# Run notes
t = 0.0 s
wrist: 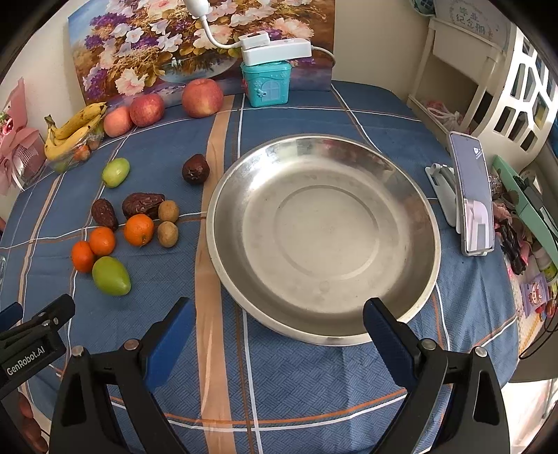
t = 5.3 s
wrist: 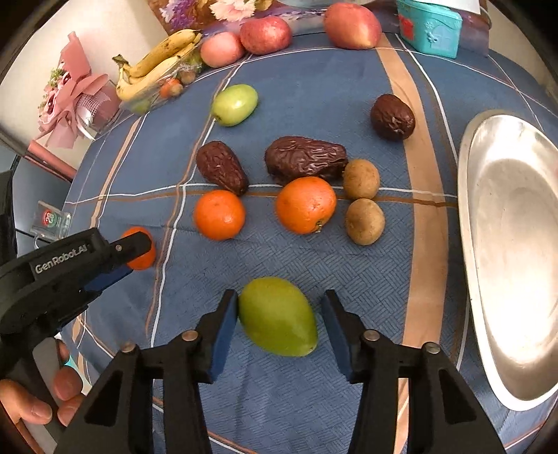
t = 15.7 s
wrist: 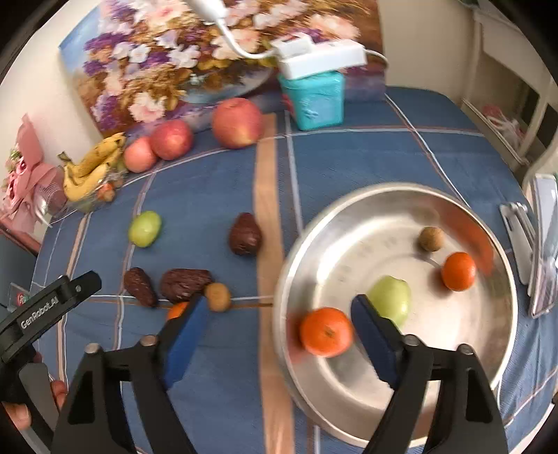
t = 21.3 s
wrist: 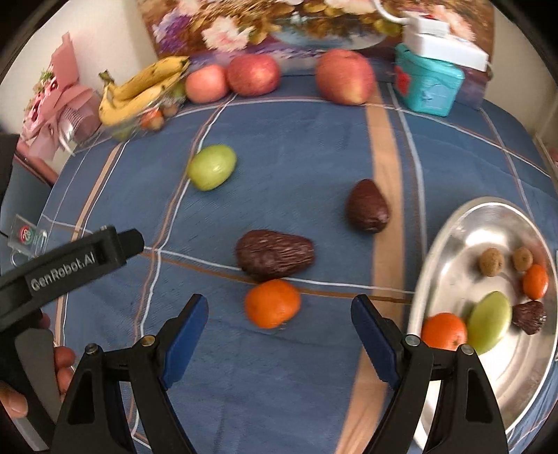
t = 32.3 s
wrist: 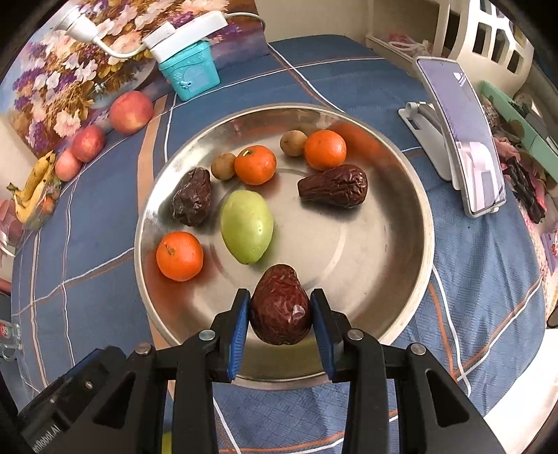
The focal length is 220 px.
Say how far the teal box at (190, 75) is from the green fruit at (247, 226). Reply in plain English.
The vector from the teal box at (190, 75) to the green fruit at (247, 226) has a length of 0.28m.
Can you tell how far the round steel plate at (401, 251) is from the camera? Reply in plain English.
The depth of the round steel plate at (401, 251) is 0.14m.
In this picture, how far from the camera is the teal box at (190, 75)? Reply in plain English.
Looking through the camera, the teal box at (190, 75) is about 0.23m away.
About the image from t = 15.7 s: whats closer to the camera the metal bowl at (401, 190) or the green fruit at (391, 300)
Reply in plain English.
Checking the metal bowl at (401, 190) against the green fruit at (391, 300), the one with less depth is the green fruit.
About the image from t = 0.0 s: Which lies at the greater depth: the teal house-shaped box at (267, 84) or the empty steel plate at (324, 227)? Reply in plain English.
In terms of distance to the camera, between the teal house-shaped box at (267, 84) and the empty steel plate at (324, 227) the larger belongs to the teal house-shaped box.
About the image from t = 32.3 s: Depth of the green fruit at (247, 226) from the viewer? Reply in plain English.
The estimated depth of the green fruit at (247, 226) from the camera is 0.14m.
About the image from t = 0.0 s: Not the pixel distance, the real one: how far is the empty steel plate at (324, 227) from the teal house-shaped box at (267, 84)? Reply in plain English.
Between the empty steel plate at (324, 227) and the teal house-shaped box at (267, 84), the distance is 0.27m.
